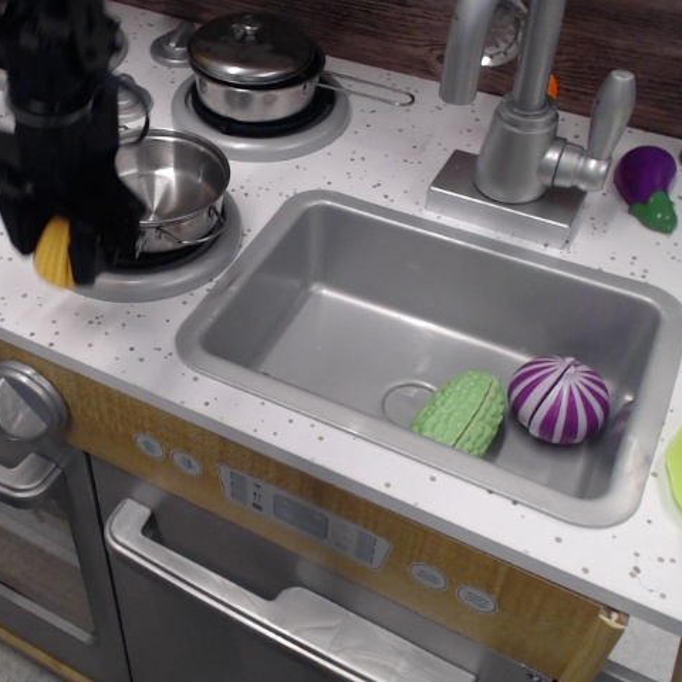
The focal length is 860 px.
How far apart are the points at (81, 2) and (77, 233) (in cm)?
12.1
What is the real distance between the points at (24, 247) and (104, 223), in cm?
6.9
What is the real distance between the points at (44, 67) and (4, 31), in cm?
2.1
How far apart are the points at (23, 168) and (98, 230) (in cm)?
4.8
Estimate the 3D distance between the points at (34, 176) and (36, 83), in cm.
5.8
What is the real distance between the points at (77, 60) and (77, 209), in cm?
8.5
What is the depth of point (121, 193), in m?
0.424
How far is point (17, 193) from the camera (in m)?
0.446
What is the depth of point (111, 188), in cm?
42.6
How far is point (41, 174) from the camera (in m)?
0.421
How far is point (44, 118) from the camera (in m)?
0.385
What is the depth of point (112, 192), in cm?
42.4
